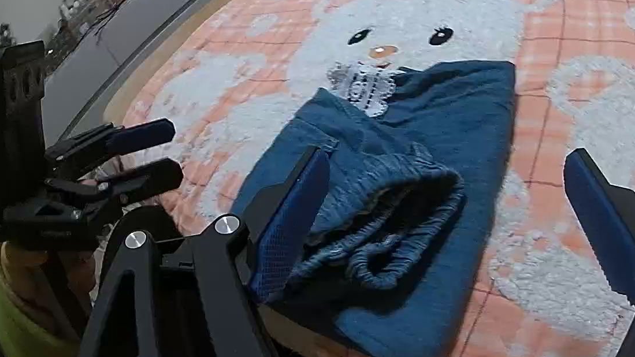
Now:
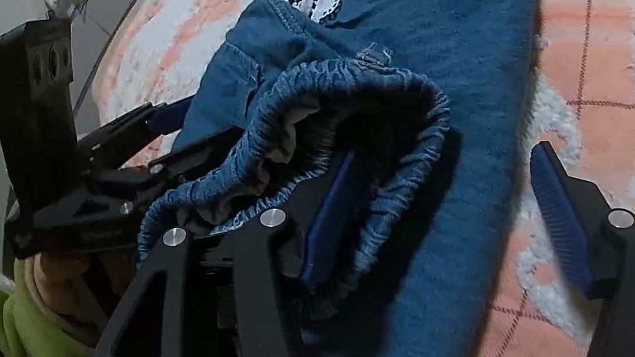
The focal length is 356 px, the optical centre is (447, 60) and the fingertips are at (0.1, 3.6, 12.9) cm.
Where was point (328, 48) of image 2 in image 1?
[379, 137]
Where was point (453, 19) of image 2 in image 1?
[463, 132]
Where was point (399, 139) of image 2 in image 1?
[430, 199]
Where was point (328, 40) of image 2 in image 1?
[380, 132]
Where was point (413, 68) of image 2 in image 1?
[441, 160]
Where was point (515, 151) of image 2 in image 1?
[492, 204]
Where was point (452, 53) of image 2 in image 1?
[461, 150]
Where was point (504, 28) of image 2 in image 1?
[492, 140]
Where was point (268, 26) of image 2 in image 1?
[337, 116]
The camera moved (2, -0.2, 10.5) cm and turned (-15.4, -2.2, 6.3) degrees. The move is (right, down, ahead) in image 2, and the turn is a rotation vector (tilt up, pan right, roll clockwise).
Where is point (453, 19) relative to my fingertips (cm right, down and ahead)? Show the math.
Match in image 1: (463, 132)
Lens distortion: too large to triangulate
Depth by eye ≈ 14.0 cm
Right of the camera = (x - centre x) · depth / focal length = (453 - 447) · 14.0 / 356 = 0.2 cm
Down from the camera = (y - centre y) · depth / focal length = (19 - 60) · 14.0 / 356 = -1.6 cm
Offset = (right, down, depth) - fingertips = (0.2, -1.6, 14.0) - (0.1, 3.6, 12.9) = (0.1, -5.2, 1.1) cm
Between the fingers? no
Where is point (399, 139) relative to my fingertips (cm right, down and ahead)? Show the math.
Match in image 1: (430, 199)
Lens distortion: small
Without the rotation = (430, 199) rotated by (15.4, 2.2, -6.3) degrees = (454, 97)
Disparity in x = 454 - 399 = 55 px
Pixels from centre = 454 - 447 = 7 px
Depth = (focal length · move right - pixels from centre · move ahead) / disparity = (356 · 2 - 7 · 10.5) / 55 = (712 - 73.5) / 55 = 638.5 / 55 = 11.6 cm
Right of the camera = (x - centre x) · depth / focal length = (399 - 447) · 11.6 / 356 = -1.6 cm
Down from the camera = (y - centre y) · depth / focal length = (139 - 60) · 11.6 / 356 = 2.6 cm
Offset = (right, down, depth) - fingertips = (-1.6, 2.6, 11.6) - (0.1, 3.6, 12.9) = (-1.7, -1.0, -1.3) cm
Between the fingers? maybe
